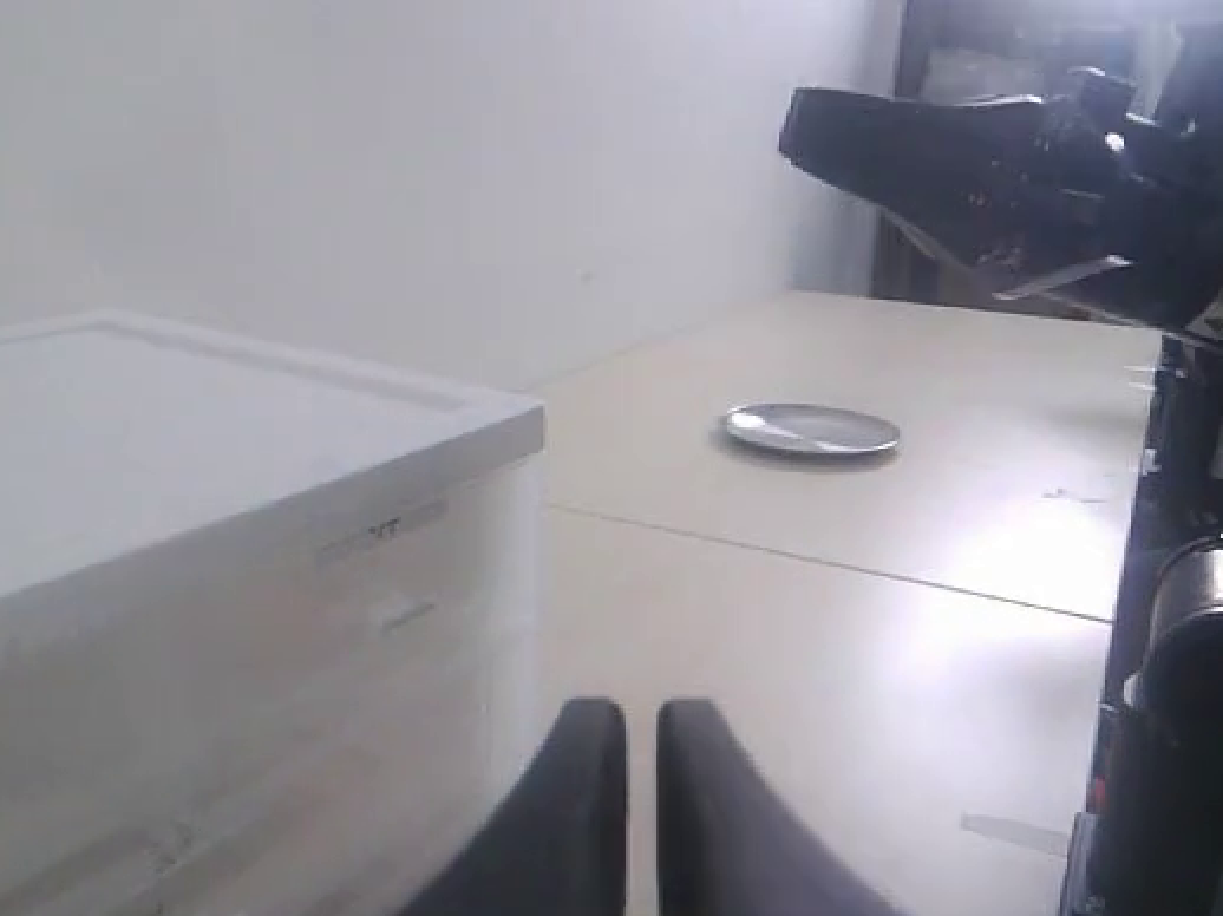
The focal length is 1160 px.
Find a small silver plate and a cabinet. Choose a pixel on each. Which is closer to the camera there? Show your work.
Small silver plate: at (808, 426), depth ≈ 121.8 cm
Cabinet: at (157, 544), depth ≈ 33.1 cm
Comparison: 33.1 < 121.8
Closer: cabinet
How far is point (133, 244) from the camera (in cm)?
77.0
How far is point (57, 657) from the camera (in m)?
0.312
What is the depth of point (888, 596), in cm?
84.4
